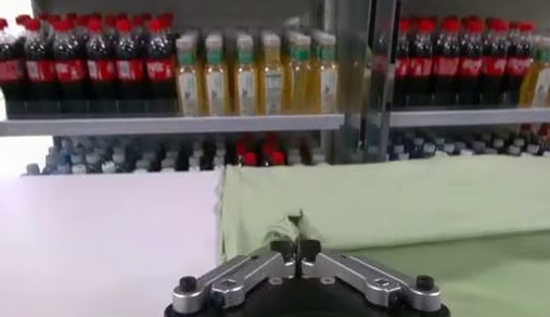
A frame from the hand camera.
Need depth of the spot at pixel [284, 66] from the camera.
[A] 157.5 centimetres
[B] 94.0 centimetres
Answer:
B
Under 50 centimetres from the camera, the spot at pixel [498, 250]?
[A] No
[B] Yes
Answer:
B
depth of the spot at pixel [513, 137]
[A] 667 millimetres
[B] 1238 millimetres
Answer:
B
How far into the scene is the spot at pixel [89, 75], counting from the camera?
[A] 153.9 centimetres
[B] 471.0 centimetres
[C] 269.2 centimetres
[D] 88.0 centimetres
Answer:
D
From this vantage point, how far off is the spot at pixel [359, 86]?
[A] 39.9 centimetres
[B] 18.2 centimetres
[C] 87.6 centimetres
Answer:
C
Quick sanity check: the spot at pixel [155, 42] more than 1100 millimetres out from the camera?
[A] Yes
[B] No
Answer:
B
